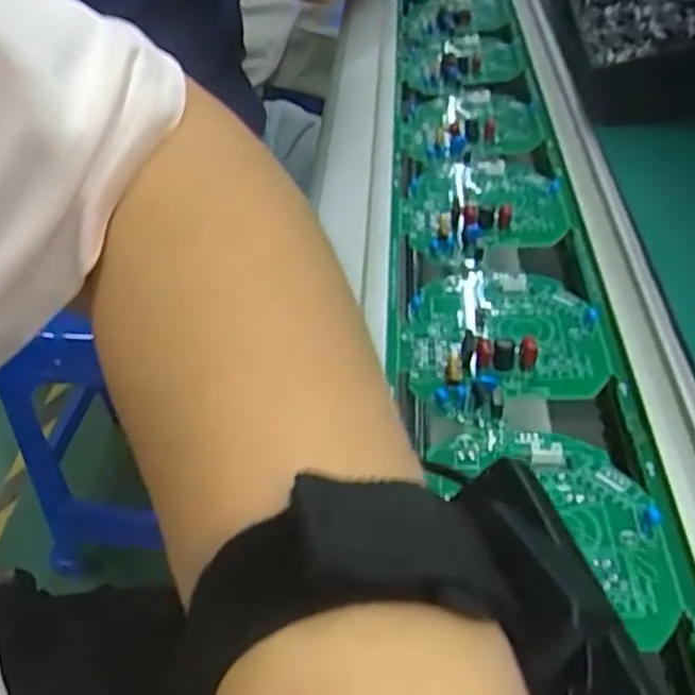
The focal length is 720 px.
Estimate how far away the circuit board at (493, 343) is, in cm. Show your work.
Endpoints: (400, 343), (606, 343)
Real span: about 9.1 cm
Apparent span = 606 - 400 = 206 px
Distance from the camera = focal length * real span / apparent span = 720 * 9.1 / 206 = 31.8 cm
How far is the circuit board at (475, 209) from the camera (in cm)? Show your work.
Endpoints: (402, 218), (564, 195)
Real span: about 9.1 cm
Apparent span = sqrt((564 - 402)^2 + (218 - 195)^2) = 164 px
Distance from the camera = focal length * real span / apparent span = 720 * 9.1 / 164 = 40.0 cm
